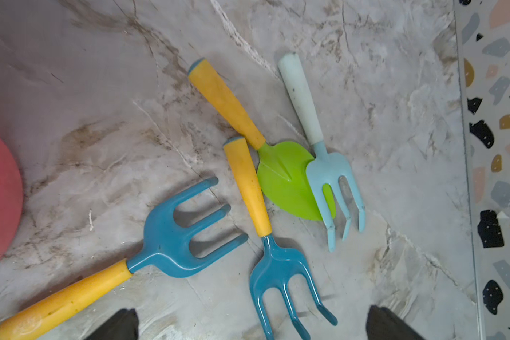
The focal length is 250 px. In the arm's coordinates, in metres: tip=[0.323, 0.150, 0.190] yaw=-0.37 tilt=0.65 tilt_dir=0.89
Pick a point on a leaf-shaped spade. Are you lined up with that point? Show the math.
Leaf-shaped spade: pixel (289, 187)
Spot straight below the gripper: (220, 259)
Offset right in the picture ≈ 0.077 m
Offset up in the picture ≈ 0.072 m
Picture right, in the arm's axes = (cos(yaw), sin(yaw)) = (cos(-0.37), sin(-0.37)) = (0.932, -0.362)
Picture up, in the arm's axes = (-sin(yaw), cos(yaw)) = (0.362, 0.932)
Move = offset right × picture right + offset up × picture up = 0.077 × (0.932, -0.362) + 0.072 × (0.362, 0.932) = (0.098, 0.039) m
Target = tip + move = (0.323, 0.150) + (0.098, 0.039) = (0.421, 0.189) m
Length of the move = √(0.098² + 0.039²) = 0.105 m
Lined up (within 0.02 m)? 0.105 ≥ 0.02, so no
